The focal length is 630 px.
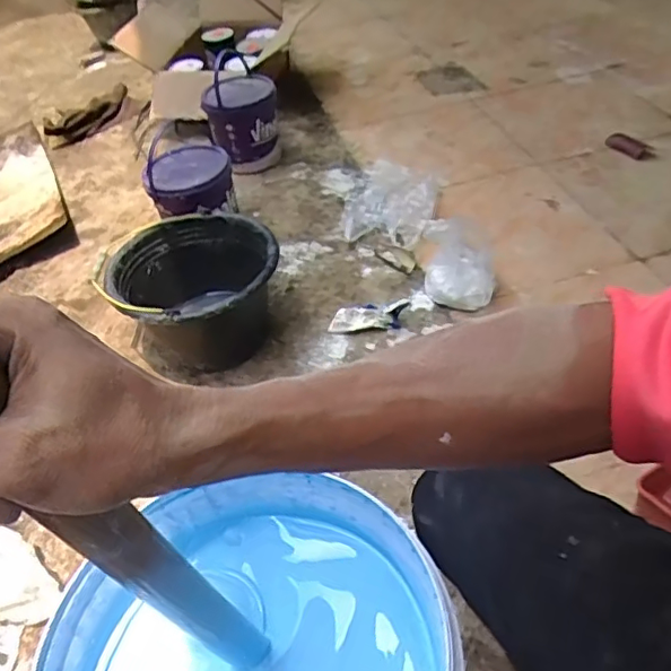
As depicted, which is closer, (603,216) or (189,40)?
(603,216)

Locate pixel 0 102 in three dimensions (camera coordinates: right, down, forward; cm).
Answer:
(-117.9, -82.1, 221.0)

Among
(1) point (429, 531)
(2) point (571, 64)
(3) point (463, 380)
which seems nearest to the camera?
(3) point (463, 380)

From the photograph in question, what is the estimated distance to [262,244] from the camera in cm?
120.2

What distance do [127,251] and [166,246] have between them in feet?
0.292

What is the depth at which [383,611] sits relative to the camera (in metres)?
0.550

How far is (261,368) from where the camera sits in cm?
116.0

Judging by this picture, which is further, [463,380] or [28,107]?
[28,107]

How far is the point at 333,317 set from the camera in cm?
119.2

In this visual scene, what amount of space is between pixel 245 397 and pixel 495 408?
0.121 metres

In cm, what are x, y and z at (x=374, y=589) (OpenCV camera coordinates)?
(3.5, 22.6, 55.9)

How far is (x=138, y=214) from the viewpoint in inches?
61.50

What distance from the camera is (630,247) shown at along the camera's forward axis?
4.187ft

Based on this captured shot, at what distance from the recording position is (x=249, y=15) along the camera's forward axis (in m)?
2.143

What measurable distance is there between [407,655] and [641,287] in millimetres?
956

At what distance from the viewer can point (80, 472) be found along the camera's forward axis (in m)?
0.225

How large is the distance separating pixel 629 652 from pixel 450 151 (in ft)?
4.396

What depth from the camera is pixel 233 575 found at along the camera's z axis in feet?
1.899

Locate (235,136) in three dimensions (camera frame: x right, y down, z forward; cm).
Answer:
(-25.0, -49.8, 156.7)

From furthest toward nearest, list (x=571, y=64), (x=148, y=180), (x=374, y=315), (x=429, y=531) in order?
(x=571, y=64)
(x=148, y=180)
(x=374, y=315)
(x=429, y=531)

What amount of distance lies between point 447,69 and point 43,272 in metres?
1.366

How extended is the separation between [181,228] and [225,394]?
0.991m

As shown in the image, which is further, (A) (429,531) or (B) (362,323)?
(B) (362,323)
